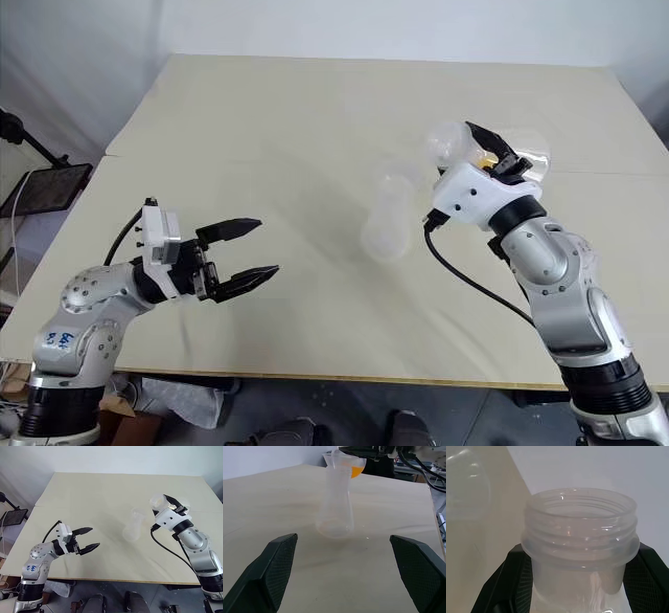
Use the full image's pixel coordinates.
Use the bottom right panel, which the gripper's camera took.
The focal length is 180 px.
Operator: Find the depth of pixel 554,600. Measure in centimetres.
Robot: 8.4 centimeters from the camera.
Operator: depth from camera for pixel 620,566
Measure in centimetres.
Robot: Looks like 7.4 centimeters.
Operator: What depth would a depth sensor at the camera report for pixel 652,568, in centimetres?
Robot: Roughly 6.6 centimeters.
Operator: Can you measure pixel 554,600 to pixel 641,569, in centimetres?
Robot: Somewhere around 4.2 centimeters.
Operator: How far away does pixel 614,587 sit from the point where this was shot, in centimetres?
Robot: 8.6 centimeters, roughly.
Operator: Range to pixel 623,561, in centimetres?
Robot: Close to 7.3 centimeters.
